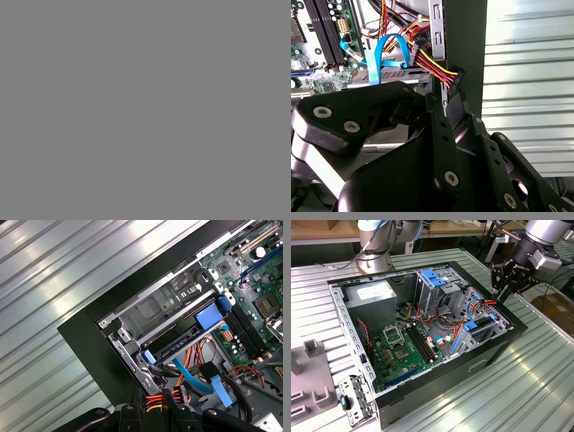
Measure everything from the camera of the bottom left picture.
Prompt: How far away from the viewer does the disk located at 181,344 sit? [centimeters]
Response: around 21.0 centimeters

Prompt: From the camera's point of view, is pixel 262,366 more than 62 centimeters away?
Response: no

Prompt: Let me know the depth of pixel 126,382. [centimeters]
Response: around 18.3 centimeters

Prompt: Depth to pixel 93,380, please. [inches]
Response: around 14.0 inches

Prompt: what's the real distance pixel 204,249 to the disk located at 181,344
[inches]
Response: around 4.3 inches

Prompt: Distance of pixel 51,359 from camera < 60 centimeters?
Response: yes

